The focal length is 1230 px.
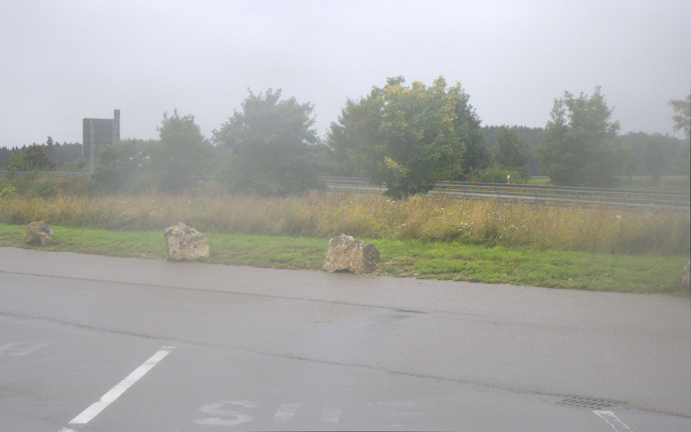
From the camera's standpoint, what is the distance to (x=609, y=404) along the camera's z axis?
9.00 metres

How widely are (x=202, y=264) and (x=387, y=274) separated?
4237mm

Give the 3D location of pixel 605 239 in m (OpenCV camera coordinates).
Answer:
(4.26, 0.45, 19.99)

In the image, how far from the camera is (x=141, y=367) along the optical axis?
1088 centimetres

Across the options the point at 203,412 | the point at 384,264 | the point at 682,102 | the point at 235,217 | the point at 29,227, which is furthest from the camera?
the point at 682,102

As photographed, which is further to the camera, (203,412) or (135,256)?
(135,256)

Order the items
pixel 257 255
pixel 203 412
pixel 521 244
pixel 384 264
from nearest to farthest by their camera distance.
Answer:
pixel 203 412, pixel 384 264, pixel 521 244, pixel 257 255

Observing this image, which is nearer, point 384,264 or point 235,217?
point 384,264

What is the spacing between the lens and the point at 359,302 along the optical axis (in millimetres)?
15706

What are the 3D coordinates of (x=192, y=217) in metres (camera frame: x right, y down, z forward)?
(-3.40, 0.13, 27.82)

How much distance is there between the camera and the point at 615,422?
329 inches

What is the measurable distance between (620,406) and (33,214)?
26696mm

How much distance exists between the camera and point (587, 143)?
79.1m

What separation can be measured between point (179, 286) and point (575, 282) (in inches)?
227

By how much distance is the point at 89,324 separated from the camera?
46.4 feet

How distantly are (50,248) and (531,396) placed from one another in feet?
61.7

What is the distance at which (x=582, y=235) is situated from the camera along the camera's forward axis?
22.0 m

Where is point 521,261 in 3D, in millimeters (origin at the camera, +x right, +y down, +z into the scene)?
(2784, 782, 19283)

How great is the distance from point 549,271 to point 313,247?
570 cm

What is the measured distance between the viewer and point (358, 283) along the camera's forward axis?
59.7 ft

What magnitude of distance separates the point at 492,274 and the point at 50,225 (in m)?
12.6

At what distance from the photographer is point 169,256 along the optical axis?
2369cm

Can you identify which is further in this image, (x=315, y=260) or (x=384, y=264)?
(x=315, y=260)
